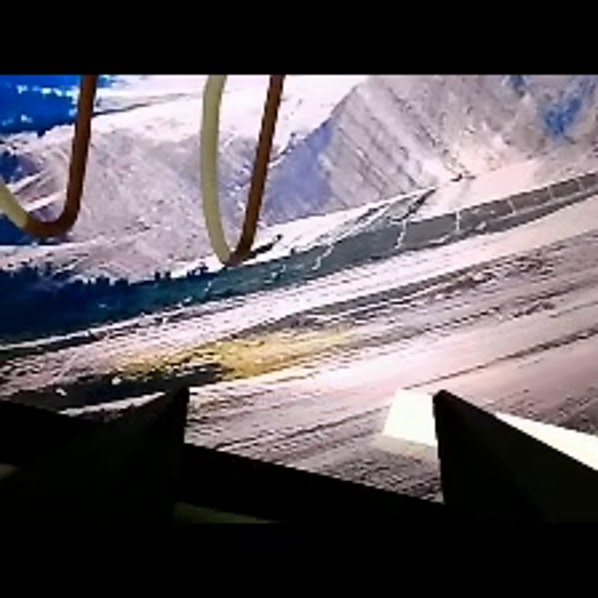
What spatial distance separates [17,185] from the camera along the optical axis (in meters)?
0.340

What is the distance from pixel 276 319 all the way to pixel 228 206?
0.069 metres

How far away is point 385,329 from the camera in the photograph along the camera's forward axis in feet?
1.208

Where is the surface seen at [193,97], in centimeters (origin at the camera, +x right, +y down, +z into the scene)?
(-4.7, -11.0, 33.6)

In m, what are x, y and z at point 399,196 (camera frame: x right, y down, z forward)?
(0.064, -0.061, 0.351)

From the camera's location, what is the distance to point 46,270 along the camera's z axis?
0.353 meters

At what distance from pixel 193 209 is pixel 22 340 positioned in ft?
0.402

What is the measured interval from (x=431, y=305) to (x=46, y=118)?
0.758 feet

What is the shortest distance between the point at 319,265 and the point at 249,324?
52mm

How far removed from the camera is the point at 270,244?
0.356 meters

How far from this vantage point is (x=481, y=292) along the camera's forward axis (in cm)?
36.2

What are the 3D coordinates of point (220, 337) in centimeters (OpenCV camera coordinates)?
(-3.6, 1.8, 36.8)

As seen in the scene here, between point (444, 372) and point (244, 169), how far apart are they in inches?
6.41

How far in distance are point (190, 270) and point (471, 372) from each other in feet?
0.563

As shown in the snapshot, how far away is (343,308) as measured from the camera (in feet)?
1.198

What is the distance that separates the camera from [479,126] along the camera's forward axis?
341 millimetres

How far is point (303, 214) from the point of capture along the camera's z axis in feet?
1.160

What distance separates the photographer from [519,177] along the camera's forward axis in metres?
0.346
